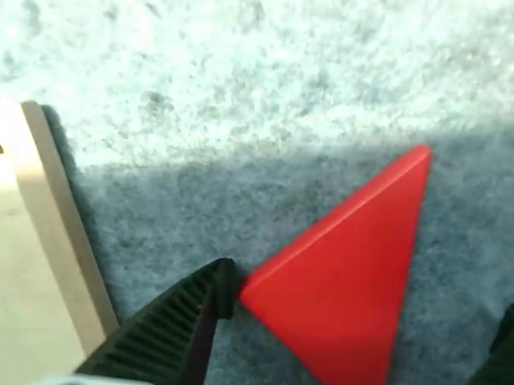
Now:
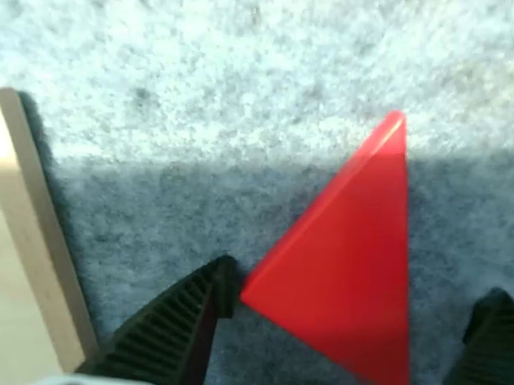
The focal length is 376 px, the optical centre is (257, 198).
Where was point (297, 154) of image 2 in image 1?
[308, 145]
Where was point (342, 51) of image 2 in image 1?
[344, 39]
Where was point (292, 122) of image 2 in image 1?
[300, 113]
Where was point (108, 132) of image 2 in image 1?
[126, 138]
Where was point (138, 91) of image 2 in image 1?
[151, 96]
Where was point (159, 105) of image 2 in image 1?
[172, 108]
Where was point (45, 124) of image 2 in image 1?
[68, 135]
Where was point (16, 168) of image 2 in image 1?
[43, 179]
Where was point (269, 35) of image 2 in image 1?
[273, 30]
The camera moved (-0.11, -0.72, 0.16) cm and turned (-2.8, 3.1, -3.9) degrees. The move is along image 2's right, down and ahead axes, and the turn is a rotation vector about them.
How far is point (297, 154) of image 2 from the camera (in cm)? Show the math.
In image 1: (308, 145)
Lens distortion: small
Corrected for the turn = (308, 145) rotated by (2.8, -3.1, 3.9) degrees = (292, 129)
Shift in y = 129 - 154 = -25 px
Pixels from centre = 129 - 198 = -69 px
Depth = (focal length * move down - pixels from centre * move ahead) / shift = (376 * (-0.72) - (-69) * 0.16) / (-25) = (-270.72 - (-11.04)) / (-25) = -259.68 / (-25) = 10.4 cm
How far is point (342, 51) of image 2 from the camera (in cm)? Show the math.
In image 1: (344, 39)
Lens distortion: small
Corrected for the turn = (344, 39) rotated by (2.8, -3.1, 3.9) degrees = (336, 25)
Shift in y = 25 - 51 = -26 px
Pixels from centre = 25 - 198 = -173 px
Depth = (focal length * move down - pixels from centre * move ahead) / shift = (376 * (-0.72) - (-173) * 0.16) / (-26) = (-270.72 - (-27.68)) / (-26) = -243.04 / (-26) = 9.3 cm
